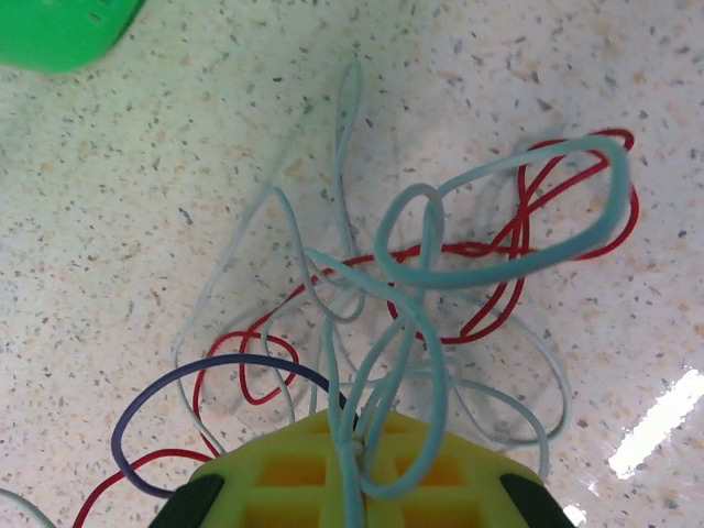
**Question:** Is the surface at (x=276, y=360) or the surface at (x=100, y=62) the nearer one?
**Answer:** surface at (x=276, y=360)

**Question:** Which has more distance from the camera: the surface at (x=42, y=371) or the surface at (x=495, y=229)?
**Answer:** surface at (x=42, y=371)

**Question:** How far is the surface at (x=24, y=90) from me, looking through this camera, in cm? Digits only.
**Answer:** 17.8

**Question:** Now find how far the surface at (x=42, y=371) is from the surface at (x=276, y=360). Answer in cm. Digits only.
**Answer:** 11.2

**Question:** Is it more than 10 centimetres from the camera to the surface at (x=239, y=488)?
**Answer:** Nope.

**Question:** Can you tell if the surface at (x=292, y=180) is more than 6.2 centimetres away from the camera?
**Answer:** Yep.

